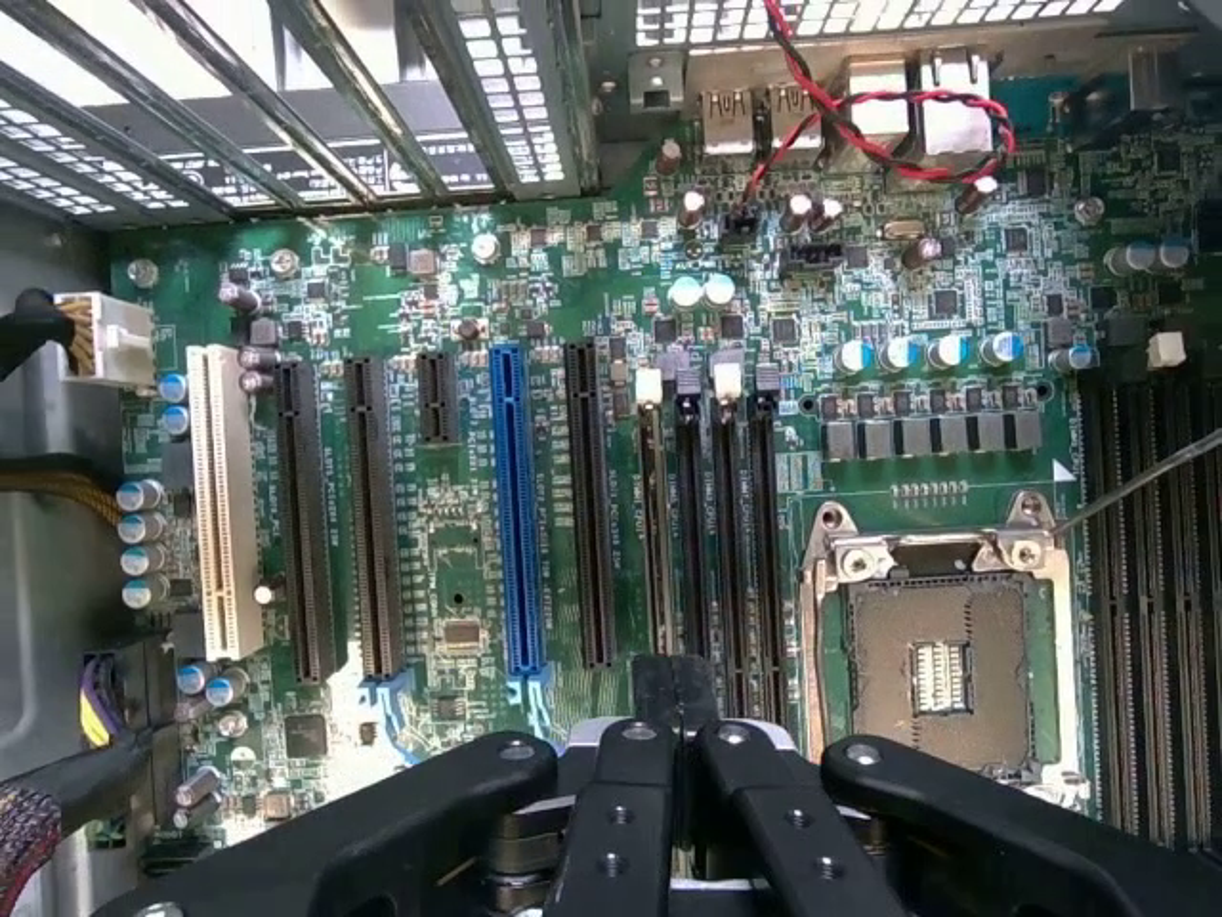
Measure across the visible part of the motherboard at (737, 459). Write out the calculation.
True size ≈ 26.8 cm
Edge pixels: (156, 480), (1085, 447)
Apparent size = √((1085 - 156)² + (480 - 447)²) = 930 px
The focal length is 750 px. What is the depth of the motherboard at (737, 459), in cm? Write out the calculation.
Depth = focal length · true size / apparent size = 750 · 26.8 / 930 = 21.6 cm
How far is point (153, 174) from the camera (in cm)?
18.5
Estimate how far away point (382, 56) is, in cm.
13.9
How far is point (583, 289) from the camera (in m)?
0.216
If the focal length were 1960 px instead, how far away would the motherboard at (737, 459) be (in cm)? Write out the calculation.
Depth = focal length · true size / apparent size = 1960 · 26.8 / 930 = 56.5 cm
